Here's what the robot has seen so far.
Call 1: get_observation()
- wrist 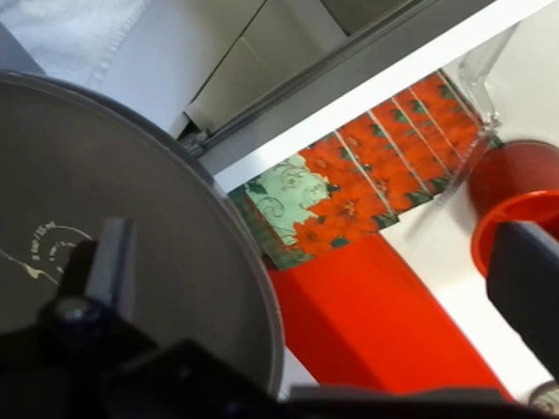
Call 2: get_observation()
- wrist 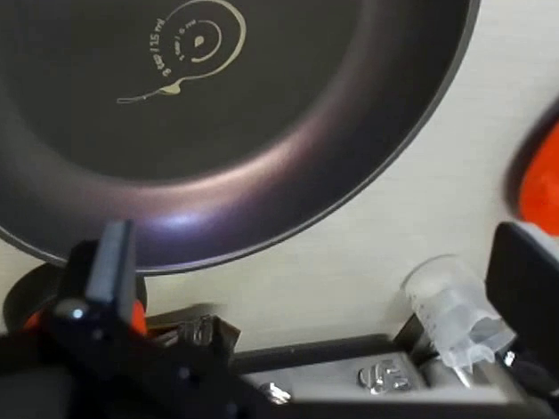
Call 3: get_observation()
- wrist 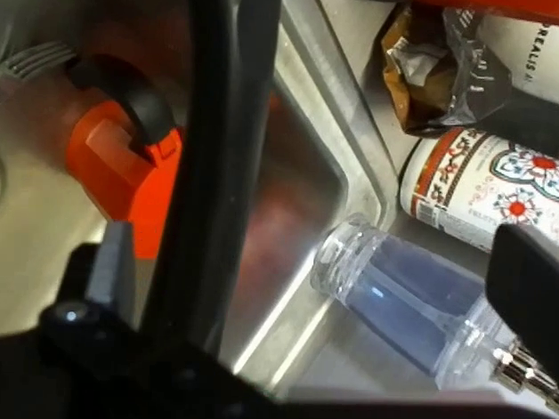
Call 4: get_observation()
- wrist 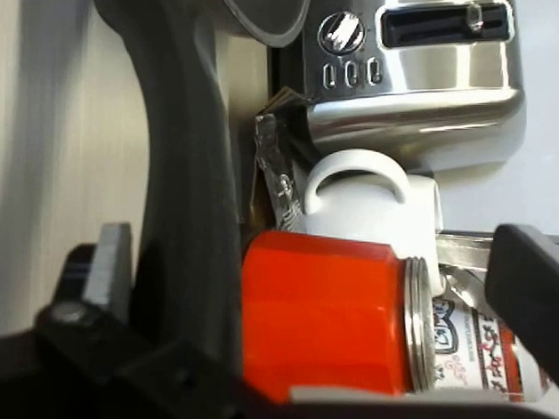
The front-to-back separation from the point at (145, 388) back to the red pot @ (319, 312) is 9.5 inches.
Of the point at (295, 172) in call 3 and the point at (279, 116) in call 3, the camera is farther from the point at (295, 172) in call 3.
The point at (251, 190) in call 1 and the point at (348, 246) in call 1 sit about 4.2 inches from each other.
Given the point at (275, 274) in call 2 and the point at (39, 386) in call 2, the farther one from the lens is the point at (275, 274) in call 2.
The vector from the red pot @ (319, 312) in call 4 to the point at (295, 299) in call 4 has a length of 0.5 inches.
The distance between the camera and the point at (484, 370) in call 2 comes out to 29.0 inches.
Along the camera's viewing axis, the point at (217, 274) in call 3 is 7.8 inches out.
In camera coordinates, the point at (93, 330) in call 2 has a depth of 4.3 inches.
